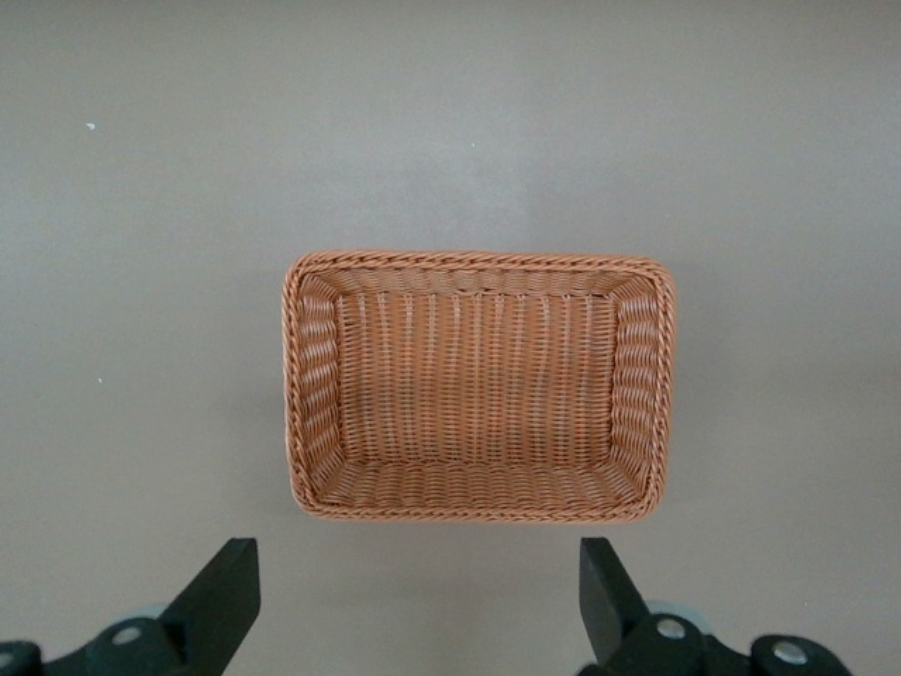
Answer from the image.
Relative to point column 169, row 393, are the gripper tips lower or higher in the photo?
In the photo, the gripper tips appear lower than point column 169, row 393.
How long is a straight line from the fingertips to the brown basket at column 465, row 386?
About 38.0 cm straight-line.
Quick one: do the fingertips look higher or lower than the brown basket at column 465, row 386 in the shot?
In the shot, the fingertips appear lower than the brown basket at column 465, row 386.
